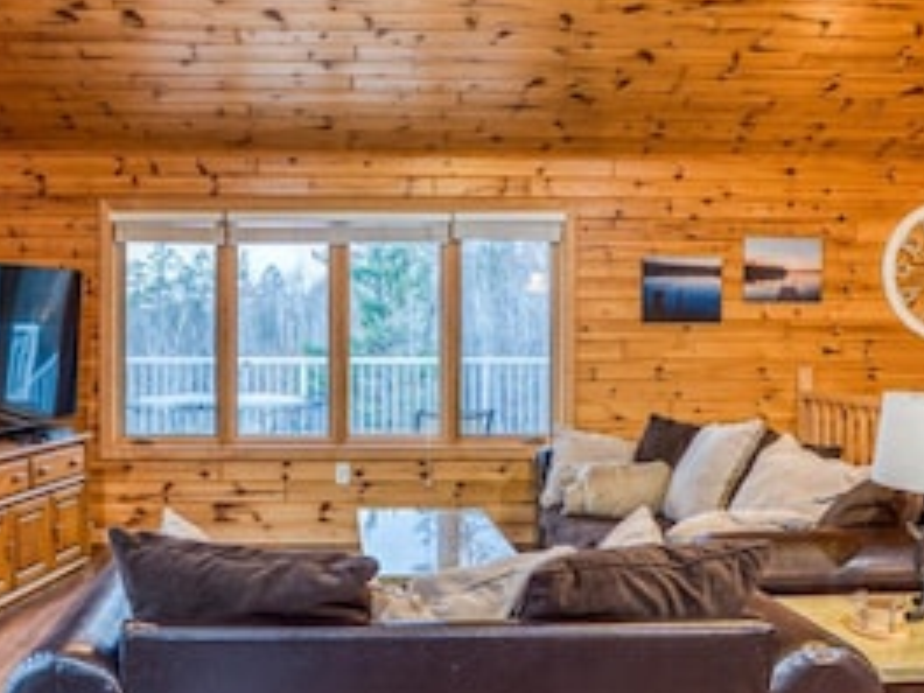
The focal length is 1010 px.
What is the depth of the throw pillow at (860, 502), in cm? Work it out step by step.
Edges: (820, 514), (904, 514)
True span ≈ 30.4 cm
Span in the image = 904 − 820 = 84 px
Distance from the camera = focal length × true span ÷ span in the image = 1010 × 30.4 ÷ 84 = 365.5 cm
